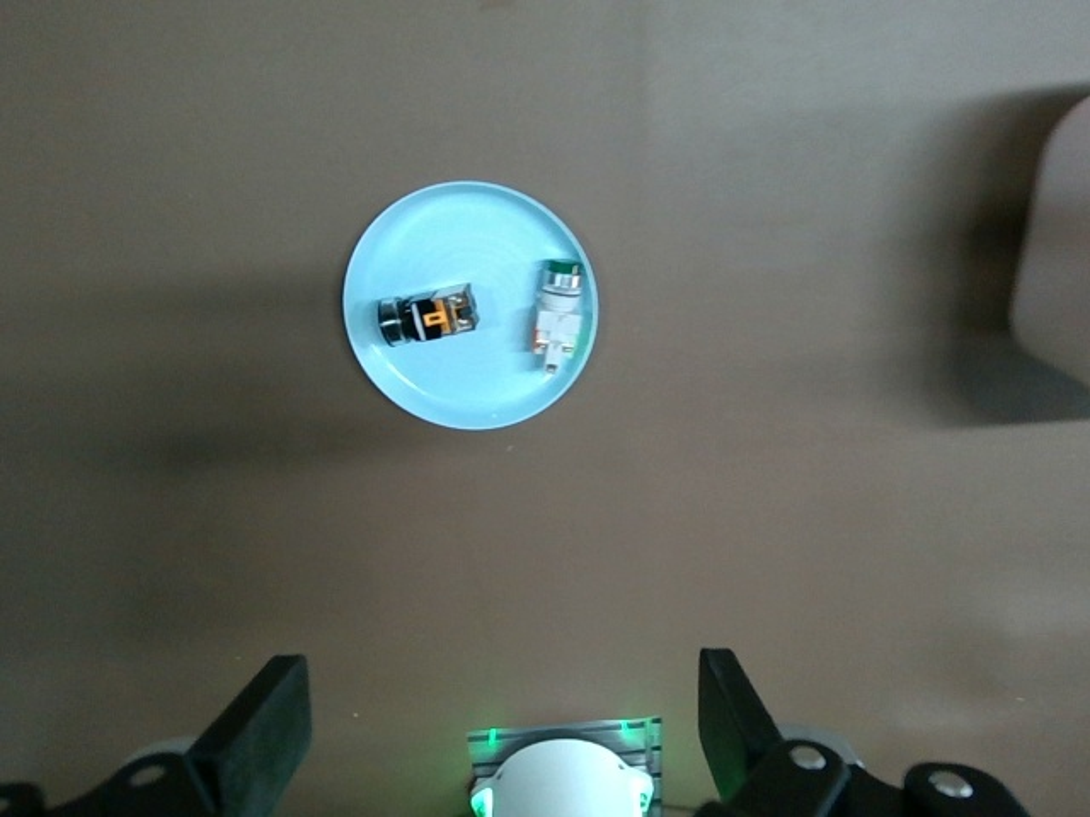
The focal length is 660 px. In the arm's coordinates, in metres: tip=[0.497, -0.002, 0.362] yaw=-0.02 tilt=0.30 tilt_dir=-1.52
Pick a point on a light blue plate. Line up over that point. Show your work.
Light blue plate: at (479, 234)
Going straight down, the gripper lands at: (525, 315)
Gap right in the picture ≈ -0.031 m
Gap up in the picture ≈ 0.061 m
Picture right, in the arm's axes = (cos(yaw), sin(yaw)) = (cos(-0.02), sin(-0.02)) = (1.000, -0.020)
Picture up, in the arm's axes = (-sin(yaw), cos(yaw)) = (0.020, 1.000)
Move = gap right * picture right + gap up * picture up = -0.031 * (1.000, -0.020) + 0.061 * (0.020, 1.000) = (-0.030, 0.062) m
Goal = tip + move = (0.497, -0.002) + (-0.030, 0.062) = (0.467, 0.060) m
Distance to move = sqrt((-0.030)^2 + 0.062^2) = 0.069 m
Lined up to begin with (within 0.02 m)? 0.069 >= 0.02, so no
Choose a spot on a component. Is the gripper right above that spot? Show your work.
Component: at (440, 314)
Going straight down, the gripper lands at: (525, 315)
Gap right in the picture ≈ -0.060 m
Gap up in the picture ≈ 0.010 m
Picture right, in the arm's axes = (cos(yaw), sin(yaw)) = (cos(-0.02), sin(-0.02)) = (1.000, -0.020)
Picture up, in the arm's axes = (-sin(yaw), cos(yaw)) = (0.020, 1.000)
Move = gap right * picture right + gap up * picture up = -0.060 * (1.000, -0.020) + 0.010 * (0.020, 1.000) = (-0.060, 0.011) m
Goal = tip + move = (0.497, -0.002) + (-0.060, 0.011) = (0.437, 0.009) m
Distance to move = sqrt((-0.060)^2 + 0.011^2) = 0.061 m
Lined up (within 0.02 m)? 0.061 >= 0.02, so no
